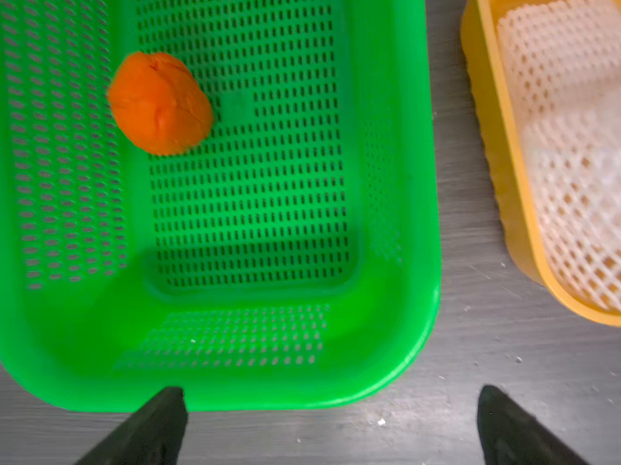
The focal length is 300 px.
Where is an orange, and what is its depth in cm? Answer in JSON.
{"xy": [160, 104], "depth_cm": 19.4}
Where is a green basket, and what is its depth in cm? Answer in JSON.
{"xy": [235, 270], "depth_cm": 25.2}
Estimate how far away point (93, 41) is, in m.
0.238
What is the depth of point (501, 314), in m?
0.236
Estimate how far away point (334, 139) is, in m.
0.238
